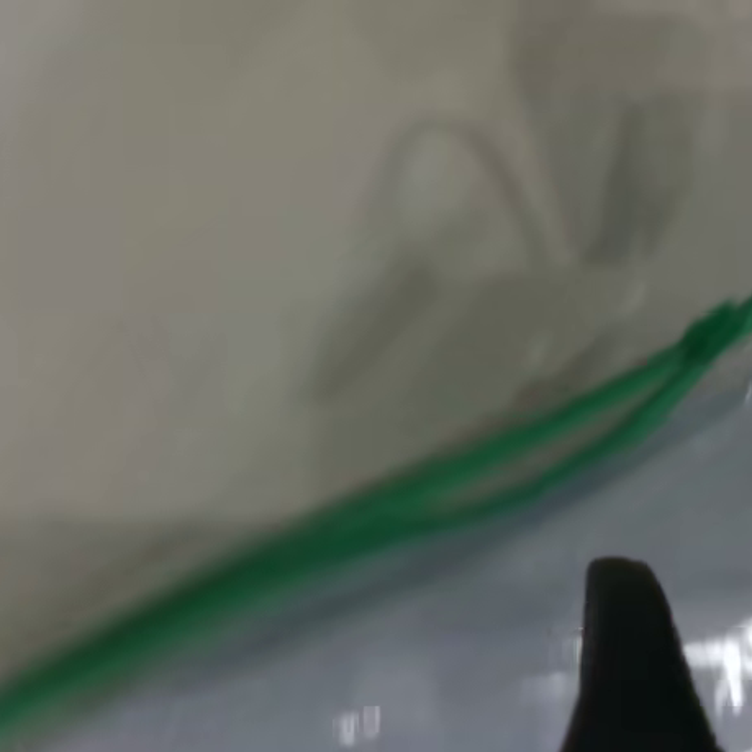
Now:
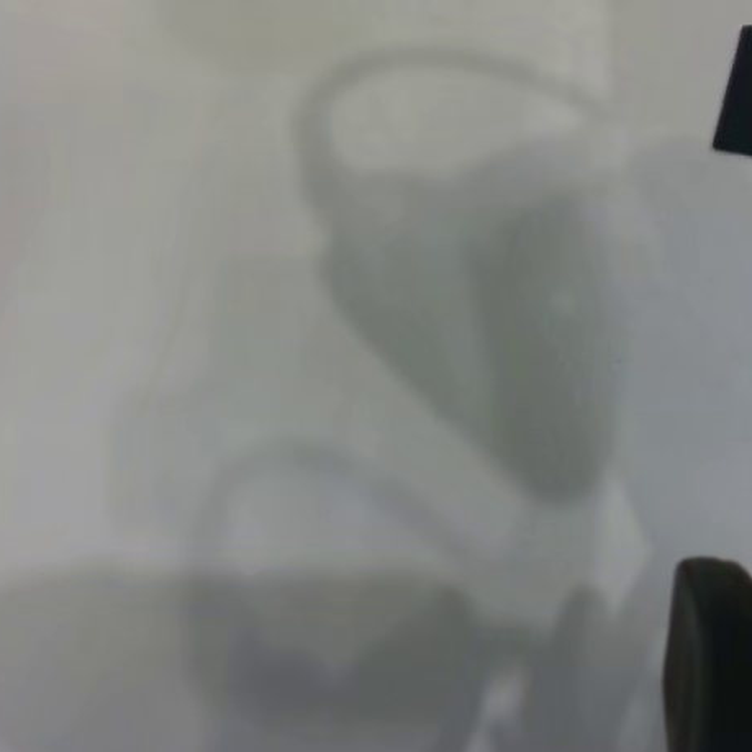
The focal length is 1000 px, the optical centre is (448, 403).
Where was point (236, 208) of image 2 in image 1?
[464, 39]
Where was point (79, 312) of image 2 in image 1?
[340, 68]
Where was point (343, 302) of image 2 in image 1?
[515, 127]
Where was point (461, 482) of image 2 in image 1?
[557, 276]
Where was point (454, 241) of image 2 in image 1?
[607, 115]
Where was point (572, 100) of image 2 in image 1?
[725, 50]
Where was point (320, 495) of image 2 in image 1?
[458, 247]
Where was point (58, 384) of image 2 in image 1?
[312, 109]
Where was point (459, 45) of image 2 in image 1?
out of view
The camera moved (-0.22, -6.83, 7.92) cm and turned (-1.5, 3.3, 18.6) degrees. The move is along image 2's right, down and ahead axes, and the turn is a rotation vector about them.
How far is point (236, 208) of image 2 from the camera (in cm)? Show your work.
Same point in image 1: (464, 39)
Lens distortion: small
Without the rotation = (464, 39) rotated by (1.5, -3.3, -18.6) degrees = (284, 31)
Shift in y = 31 - 208 = -177 px
Pixels from centre = 31 - 403 = -372 px
Depth = (focal length · move down - pixels from centre · move ahead) / shift = (1000 · (-6.83) - (-372) · 7.92) / (-177) = (-6830 - (-2946.24)) / (-177) = -3883.76 / (-177) = 21.9 cm
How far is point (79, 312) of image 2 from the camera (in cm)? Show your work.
Same point in image 1: (340, 68)
Lens distortion: small
Without the rotation = (340, 68) rotated by (1.5, -3.3, -18.6) degrees = (173, 98)
Shift in y = 98 - 312 = -214 px
Pixels from centre = 98 - 403 = -305 px
Depth = (focal length · move down - pixels from centre · move ahead) / shift = (1000 · (-6.83) - (-305) · 7.92) / (-214) = (-6830 - (-2415.6)) / (-214) = -4414.4 / (-214) = 20.6 cm
